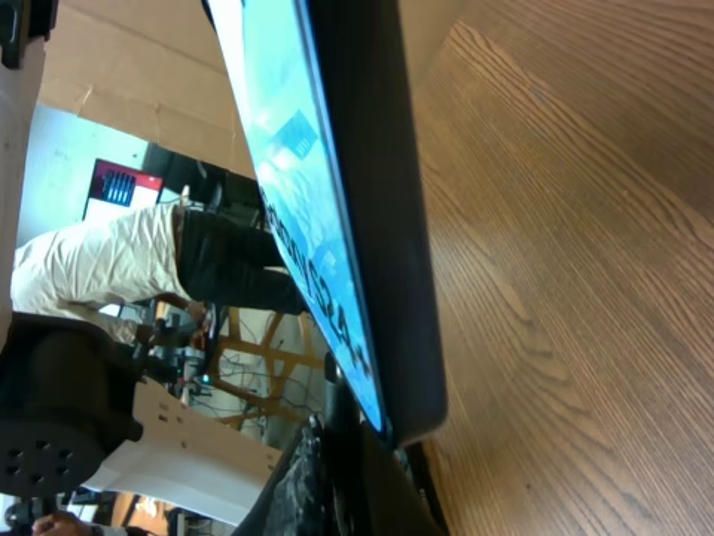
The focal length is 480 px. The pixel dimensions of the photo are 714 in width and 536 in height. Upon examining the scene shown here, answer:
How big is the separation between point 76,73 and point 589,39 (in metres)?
0.636

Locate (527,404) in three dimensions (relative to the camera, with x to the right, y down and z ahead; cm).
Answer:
(15.6, 12.5, 44.3)

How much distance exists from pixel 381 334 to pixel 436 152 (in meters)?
0.658

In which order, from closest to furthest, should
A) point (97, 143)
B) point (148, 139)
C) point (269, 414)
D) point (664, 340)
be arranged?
point (664, 340) < point (148, 139) < point (269, 414) < point (97, 143)

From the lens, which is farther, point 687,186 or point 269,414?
point 269,414

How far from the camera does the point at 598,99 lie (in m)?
0.455

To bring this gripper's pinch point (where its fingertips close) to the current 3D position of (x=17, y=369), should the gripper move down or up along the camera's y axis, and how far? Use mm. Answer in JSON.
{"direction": "down", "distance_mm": 26}

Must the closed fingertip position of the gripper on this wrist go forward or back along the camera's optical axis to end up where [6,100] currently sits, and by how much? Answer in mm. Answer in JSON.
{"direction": "forward", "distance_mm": 97}

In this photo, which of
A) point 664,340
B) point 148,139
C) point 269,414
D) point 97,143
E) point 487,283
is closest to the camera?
point 664,340

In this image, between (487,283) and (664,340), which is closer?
(664,340)

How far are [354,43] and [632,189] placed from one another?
43.1 centimetres

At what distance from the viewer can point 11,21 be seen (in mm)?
177

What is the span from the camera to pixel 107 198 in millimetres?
2561

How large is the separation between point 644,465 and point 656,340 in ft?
0.295

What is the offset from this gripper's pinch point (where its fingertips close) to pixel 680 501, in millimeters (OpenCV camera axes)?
(216, 120, 225)

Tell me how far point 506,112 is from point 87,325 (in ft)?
1.591

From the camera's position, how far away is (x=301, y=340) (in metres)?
2.538

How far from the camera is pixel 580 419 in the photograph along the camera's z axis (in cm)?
39.5

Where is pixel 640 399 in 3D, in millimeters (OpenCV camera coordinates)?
(210, 98, 358)

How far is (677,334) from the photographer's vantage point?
34.6 cm

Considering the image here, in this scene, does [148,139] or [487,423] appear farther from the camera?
[148,139]

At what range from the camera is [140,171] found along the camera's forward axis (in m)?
2.602

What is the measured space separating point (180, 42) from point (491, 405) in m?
0.605

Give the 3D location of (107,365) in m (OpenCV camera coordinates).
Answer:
(-0.169, 0.066, 0.325)

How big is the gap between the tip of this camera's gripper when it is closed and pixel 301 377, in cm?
258.6

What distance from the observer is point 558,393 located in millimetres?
418

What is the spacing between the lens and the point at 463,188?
1.981 ft
